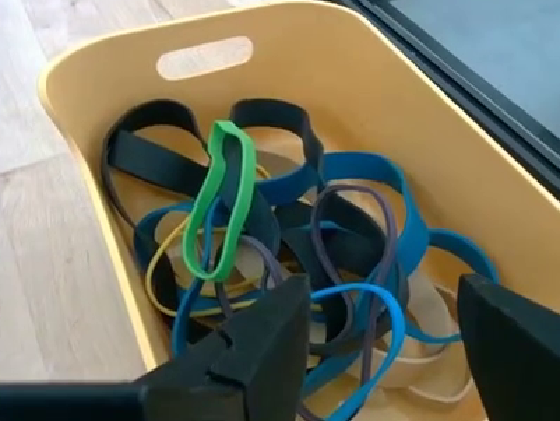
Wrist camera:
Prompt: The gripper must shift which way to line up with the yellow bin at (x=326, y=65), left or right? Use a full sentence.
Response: Relative to the end effector, the yellow bin at (x=326, y=65) falls on the left.

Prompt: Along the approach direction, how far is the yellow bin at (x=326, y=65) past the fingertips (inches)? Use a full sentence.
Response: The fingertips would come level with the yellow bin at (x=326, y=65) after a forward move of 6.0 in.

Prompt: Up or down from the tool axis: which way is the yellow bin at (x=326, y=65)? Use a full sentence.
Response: To aim directly at the yellow bin at (x=326, y=65), the end effector must shift, in its own frame, up.

